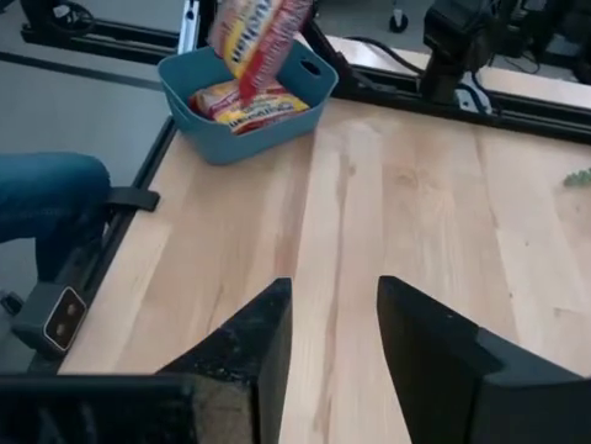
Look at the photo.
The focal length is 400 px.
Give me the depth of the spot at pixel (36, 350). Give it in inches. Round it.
13 inches
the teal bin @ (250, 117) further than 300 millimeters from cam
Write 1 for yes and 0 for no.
1
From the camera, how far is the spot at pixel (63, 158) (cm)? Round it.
74 centimeters
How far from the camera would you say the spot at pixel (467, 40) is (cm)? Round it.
52 centimeters
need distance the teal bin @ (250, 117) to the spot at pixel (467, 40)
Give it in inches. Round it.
12 inches
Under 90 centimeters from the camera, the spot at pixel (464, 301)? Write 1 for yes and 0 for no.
1
